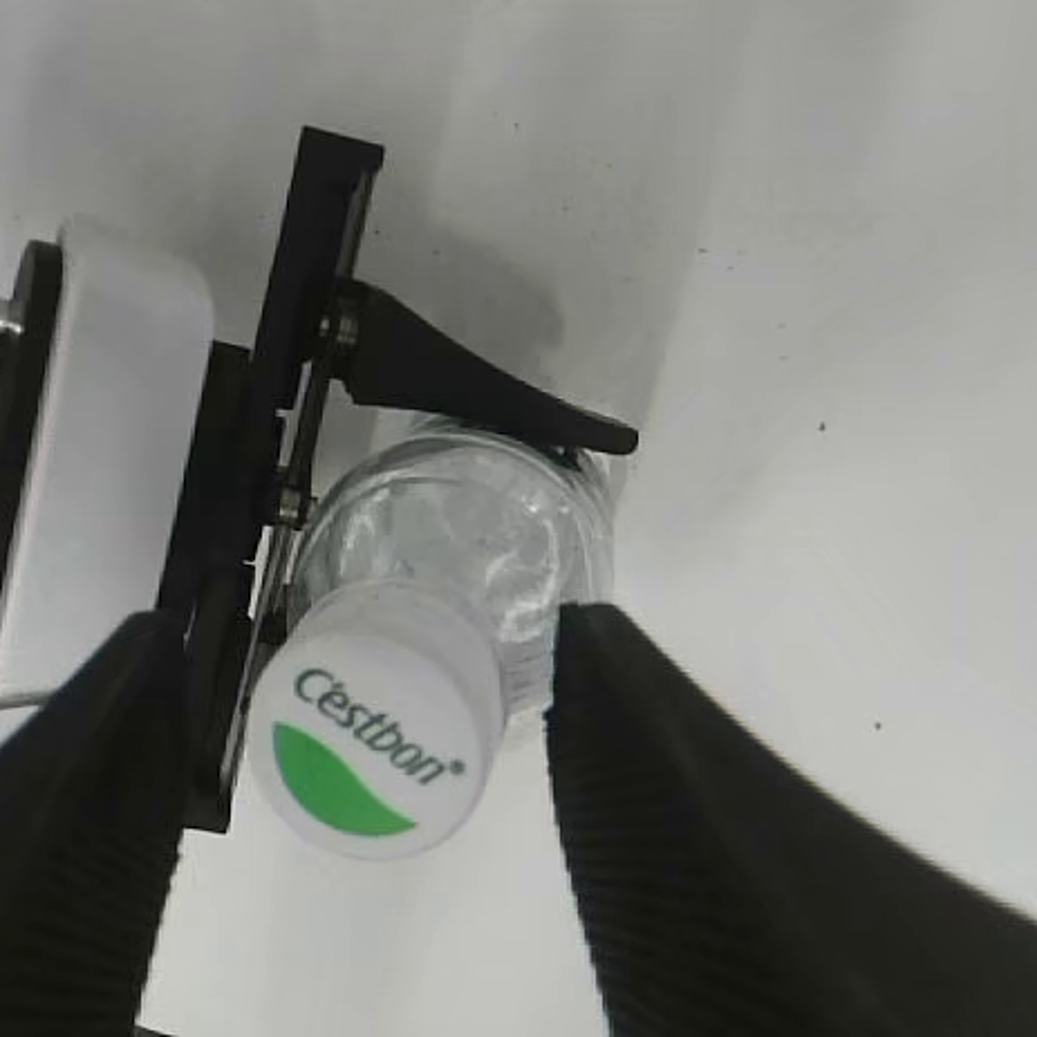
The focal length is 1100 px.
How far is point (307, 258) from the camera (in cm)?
23.2
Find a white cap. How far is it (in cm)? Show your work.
Location: (375, 713)
Endpoints: (317, 842), (441, 595)
Span in pixels = sqrt((441 - 317)^2 + (842 - 595)^2) = 276 px
Real span: about 3.4 cm
Depth = focal length * real span / span in pixels = 1100 * 3.4 / 276 = 13.6 cm
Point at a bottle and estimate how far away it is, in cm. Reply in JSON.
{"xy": [440, 556], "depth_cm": 19.7}
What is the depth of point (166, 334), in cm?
15.7
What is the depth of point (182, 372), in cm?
15.9
